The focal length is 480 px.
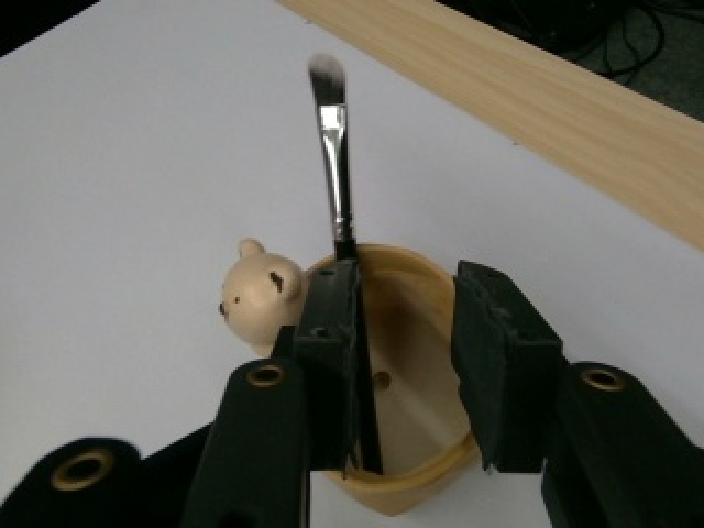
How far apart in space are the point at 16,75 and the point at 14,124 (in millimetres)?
67

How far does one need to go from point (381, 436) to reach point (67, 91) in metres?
0.376

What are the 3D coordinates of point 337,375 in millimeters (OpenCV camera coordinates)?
(-2, 18, 77)

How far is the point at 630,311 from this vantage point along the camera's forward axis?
212mm

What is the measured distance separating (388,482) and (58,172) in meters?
0.332

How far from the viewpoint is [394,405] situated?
0.201 m

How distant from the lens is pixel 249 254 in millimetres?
143

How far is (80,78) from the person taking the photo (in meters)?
0.396

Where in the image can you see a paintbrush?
(333,166)

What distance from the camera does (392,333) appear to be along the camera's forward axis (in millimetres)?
190

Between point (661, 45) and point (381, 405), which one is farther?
point (661, 45)

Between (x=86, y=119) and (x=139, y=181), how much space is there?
0.095 metres

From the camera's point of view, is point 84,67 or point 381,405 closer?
point 381,405

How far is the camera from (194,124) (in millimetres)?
336

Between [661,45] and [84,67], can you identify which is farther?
[661,45]

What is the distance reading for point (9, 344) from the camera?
0.270m

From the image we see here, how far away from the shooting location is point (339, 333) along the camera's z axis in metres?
0.079

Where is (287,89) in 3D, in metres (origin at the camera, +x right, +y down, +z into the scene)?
(-0.045, -0.123, 0.336)
